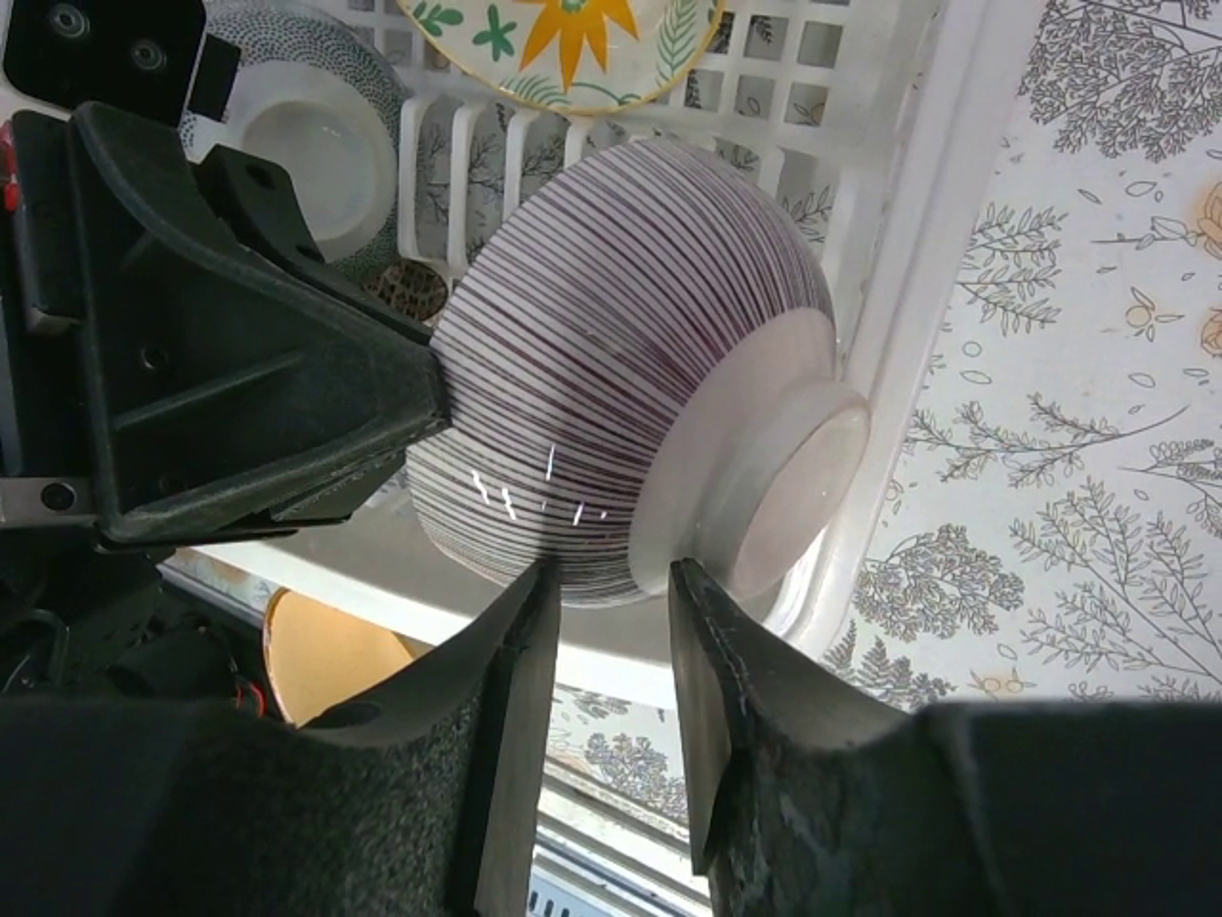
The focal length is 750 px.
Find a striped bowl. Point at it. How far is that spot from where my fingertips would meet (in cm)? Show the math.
Where the fingertips would meet: pixel (613, 561), depth ≈ 14.9 cm
Striped bowl: pixel (634, 342), depth ≈ 13.3 cm
Ahead = object depth - fingertip depth = 13.3 - 14.9 = -1.6 cm
Right of the fingertips ≈ 0.4 cm
Down from the fingertips ≈ -4.1 cm
Straight-line distance = sqrt(ahead^2 + right^2 + down^2) = sqrt((-1.6)^2 + 0.4^2 + (-4.1)^2) = 4.4 cm
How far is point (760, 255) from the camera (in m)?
0.143
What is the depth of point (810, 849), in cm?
5.4
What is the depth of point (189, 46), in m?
0.208
